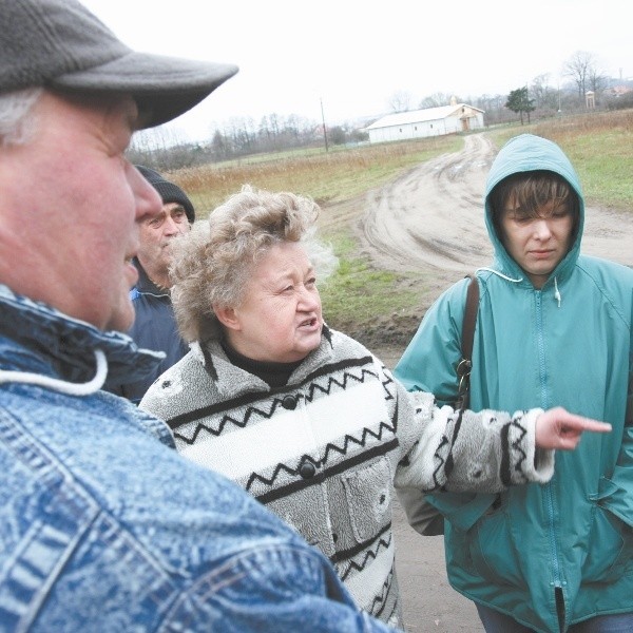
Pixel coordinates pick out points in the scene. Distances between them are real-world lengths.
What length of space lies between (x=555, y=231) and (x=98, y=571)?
79.4 inches

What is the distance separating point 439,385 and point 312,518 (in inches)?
27.9

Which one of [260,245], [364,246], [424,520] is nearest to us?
[260,245]

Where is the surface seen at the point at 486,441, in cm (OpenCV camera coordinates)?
(54, 40, 201)

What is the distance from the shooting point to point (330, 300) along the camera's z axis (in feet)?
28.6

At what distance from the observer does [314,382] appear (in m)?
1.98

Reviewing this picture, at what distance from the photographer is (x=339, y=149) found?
50.2 metres

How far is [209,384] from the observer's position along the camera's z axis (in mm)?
1927

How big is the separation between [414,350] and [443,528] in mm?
708

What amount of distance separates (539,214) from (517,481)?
3.14ft

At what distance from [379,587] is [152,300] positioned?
177 cm

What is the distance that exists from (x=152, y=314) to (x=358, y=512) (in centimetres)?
156

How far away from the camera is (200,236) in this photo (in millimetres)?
2064

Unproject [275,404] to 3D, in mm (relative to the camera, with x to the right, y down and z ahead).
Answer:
(-123, 266, 1923)

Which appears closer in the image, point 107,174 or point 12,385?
point 12,385

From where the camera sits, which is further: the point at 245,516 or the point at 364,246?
the point at 364,246

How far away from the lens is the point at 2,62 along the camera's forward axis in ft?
2.62

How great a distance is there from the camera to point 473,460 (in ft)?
6.63

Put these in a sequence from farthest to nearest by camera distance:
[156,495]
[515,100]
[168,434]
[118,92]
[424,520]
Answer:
1. [515,100]
2. [424,520]
3. [168,434]
4. [118,92]
5. [156,495]

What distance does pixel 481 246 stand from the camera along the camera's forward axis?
36.1 ft

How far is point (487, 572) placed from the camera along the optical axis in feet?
7.33

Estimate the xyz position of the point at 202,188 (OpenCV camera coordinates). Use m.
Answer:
(-3.75, -4.20, 20.84)

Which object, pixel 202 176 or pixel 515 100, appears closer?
pixel 202 176
